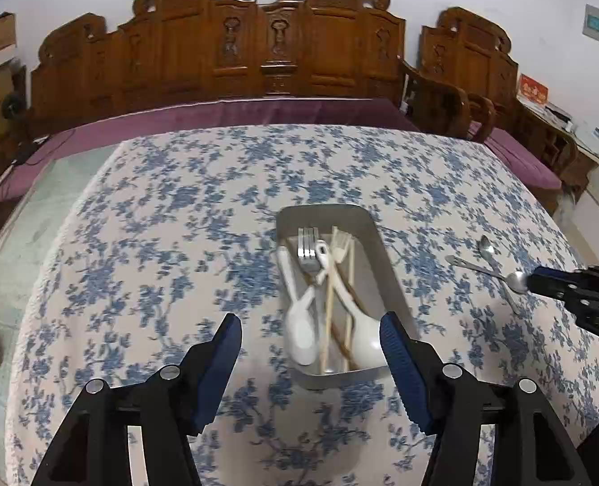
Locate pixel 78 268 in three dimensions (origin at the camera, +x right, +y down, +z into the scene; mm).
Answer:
(-336, 36, 317)

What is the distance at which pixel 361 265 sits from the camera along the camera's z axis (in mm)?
350

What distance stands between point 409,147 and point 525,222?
32.9 centimetres

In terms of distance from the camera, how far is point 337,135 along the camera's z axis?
60.9 cm

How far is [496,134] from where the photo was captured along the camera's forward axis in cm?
108.1

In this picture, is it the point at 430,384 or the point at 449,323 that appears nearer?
the point at 430,384

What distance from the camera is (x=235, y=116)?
94.4 cm

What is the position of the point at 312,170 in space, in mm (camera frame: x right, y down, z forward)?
(23, -134, 498)

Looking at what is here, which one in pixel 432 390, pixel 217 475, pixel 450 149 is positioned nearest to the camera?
pixel 432 390

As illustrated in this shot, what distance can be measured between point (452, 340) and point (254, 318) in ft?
0.77

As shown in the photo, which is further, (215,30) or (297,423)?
(215,30)

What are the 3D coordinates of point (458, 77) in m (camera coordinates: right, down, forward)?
(0.836, -0.899, 1.095)

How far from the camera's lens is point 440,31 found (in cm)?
95.2

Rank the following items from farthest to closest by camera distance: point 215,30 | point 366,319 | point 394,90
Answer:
1. point 394,90
2. point 215,30
3. point 366,319

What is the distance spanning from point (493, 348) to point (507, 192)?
440 millimetres

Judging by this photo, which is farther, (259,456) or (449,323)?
(449,323)

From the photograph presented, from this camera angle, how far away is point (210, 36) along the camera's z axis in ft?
3.09

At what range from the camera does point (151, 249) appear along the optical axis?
35.2 cm

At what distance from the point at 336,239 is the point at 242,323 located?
0.542 feet

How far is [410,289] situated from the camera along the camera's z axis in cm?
32.8

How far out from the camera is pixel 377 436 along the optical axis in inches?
8.18

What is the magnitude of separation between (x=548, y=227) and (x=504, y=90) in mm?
1263

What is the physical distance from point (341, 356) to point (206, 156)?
45.7cm
